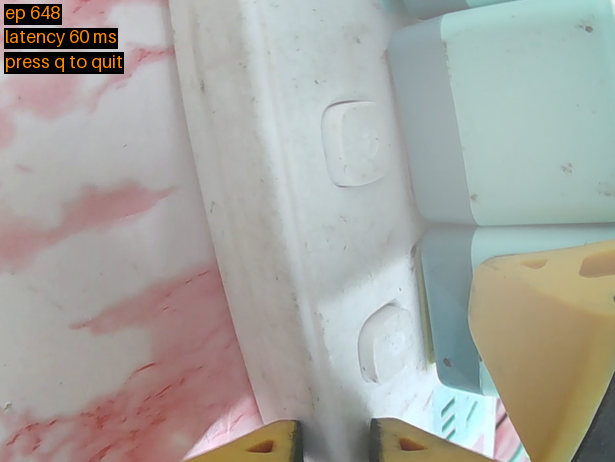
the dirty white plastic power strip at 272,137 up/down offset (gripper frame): up 6.1 centimeters
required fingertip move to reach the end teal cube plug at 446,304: right 3.0 centimeters, then up 2.3 centimeters, then forward 1.1 centimeters
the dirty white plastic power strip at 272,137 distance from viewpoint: 6.9 centimeters
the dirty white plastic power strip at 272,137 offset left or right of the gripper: left 0.4 centimeters
